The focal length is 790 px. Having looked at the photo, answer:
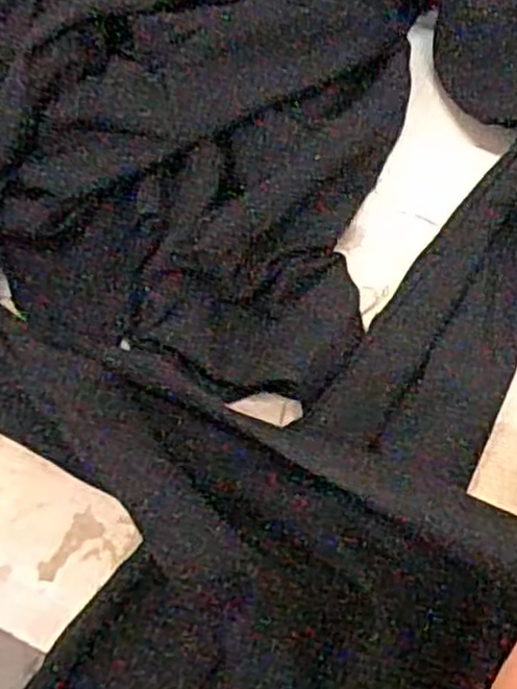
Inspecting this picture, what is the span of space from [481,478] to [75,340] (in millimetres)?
229

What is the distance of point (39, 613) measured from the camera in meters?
0.406

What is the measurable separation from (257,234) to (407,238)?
101 millimetres

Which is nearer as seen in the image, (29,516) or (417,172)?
(29,516)

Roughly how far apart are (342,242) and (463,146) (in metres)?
0.122

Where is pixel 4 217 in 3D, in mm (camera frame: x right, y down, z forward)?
(-145, -76, 479)

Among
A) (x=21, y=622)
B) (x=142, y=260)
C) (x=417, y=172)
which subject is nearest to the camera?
(x=21, y=622)

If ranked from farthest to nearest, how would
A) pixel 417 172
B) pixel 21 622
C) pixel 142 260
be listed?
1. pixel 417 172
2. pixel 142 260
3. pixel 21 622

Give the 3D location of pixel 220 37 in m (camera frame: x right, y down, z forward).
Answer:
(-0.024, -0.199, 0.500)

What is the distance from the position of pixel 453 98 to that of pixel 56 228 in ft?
0.916

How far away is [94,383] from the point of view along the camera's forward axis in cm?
44.3

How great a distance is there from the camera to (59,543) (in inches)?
16.66

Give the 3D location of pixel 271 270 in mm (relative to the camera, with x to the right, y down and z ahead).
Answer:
(9, -43, 453)

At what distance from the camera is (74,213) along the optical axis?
473mm

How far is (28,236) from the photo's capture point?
1.553 ft

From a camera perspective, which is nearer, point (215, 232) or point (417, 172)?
point (215, 232)

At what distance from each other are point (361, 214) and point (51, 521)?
0.250m

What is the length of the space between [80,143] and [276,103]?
0.397ft

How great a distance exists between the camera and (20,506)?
0.436m

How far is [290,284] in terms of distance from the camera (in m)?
0.450

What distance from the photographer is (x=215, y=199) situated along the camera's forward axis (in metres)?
0.469

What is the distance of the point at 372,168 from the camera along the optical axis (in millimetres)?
510
